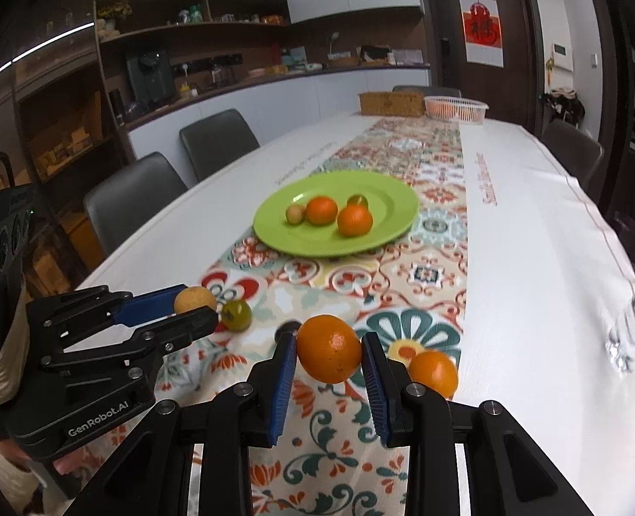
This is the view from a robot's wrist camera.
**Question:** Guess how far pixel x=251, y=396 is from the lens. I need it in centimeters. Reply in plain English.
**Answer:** Pixel x=251, y=396 has a depth from the camera of 7.4 cm.

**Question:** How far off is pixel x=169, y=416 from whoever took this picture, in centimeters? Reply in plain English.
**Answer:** The z-distance from the camera to pixel x=169, y=416 is 6.1 cm.

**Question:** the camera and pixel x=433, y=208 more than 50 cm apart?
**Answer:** no

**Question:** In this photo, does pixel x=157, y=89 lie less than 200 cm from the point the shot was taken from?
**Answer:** yes

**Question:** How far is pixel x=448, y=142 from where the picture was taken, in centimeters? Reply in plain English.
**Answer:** From the viewpoint of this photo, pixel x=448, y=142 is 57.3 cm away.

